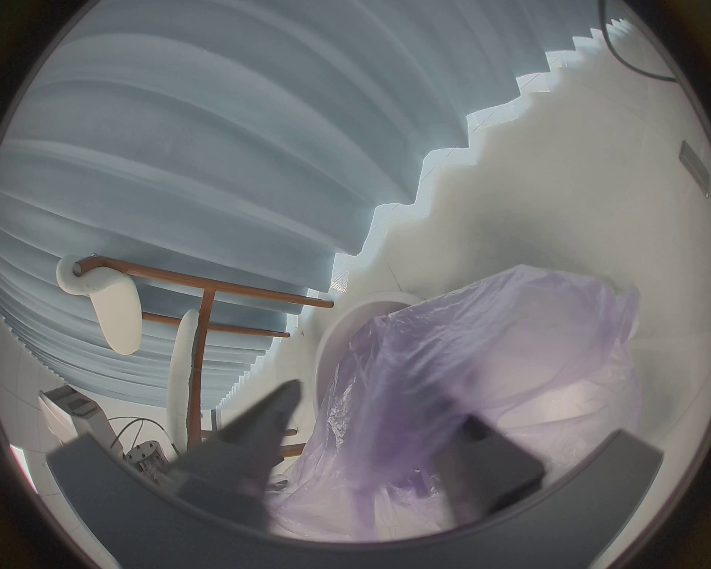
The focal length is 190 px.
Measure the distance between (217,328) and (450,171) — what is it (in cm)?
88.9

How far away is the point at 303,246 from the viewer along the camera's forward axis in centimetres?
54.5

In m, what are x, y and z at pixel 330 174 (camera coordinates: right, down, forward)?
(-0.055, -0.253, 0.404)

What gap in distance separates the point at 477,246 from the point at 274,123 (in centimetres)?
44.4

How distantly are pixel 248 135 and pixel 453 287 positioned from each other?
500 mm

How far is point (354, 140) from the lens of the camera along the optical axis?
295mm

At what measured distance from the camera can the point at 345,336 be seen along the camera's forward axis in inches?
10.03

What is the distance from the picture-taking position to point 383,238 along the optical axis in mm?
523

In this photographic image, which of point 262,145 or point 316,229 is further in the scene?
point 316,229

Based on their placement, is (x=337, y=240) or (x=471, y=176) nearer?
(x=471, y=176)

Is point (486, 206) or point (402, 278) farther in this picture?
point (402, 278)

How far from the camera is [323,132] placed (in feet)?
0.898

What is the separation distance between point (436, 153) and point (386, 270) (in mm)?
348

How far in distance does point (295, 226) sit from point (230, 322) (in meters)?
0.496

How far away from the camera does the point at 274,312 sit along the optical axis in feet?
2.501

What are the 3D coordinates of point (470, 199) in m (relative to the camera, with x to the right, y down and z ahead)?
(0.247, -0.181, 0.348)

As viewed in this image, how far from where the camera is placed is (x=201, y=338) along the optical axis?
404 millimetres

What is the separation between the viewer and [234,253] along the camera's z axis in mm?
425

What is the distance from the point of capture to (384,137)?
0.330 metres

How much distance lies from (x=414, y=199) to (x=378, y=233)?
0.476 ft

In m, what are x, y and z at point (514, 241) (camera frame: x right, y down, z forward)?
(0.285, -0.077, 0.274)
